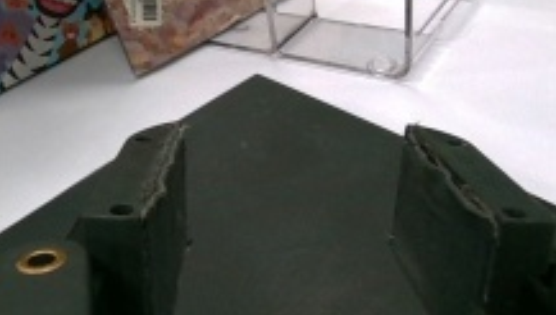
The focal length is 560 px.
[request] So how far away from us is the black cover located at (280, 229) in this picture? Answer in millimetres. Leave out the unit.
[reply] 167
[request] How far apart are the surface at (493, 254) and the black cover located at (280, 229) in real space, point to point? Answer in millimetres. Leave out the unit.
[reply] 97
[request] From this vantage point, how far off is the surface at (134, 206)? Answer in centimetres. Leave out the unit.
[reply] 7.6
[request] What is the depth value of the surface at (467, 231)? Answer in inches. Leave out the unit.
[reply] 3.2
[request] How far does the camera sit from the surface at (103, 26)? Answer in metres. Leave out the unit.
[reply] 0.369
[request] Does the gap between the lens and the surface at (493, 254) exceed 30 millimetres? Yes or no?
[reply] Yes.
